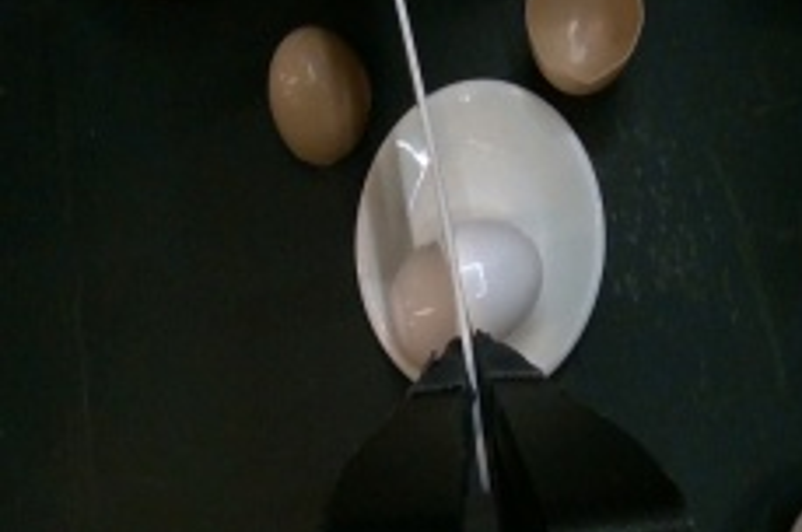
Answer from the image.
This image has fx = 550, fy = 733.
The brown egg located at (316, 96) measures 0.042 metres across.
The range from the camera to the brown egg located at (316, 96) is 0.226 metres.
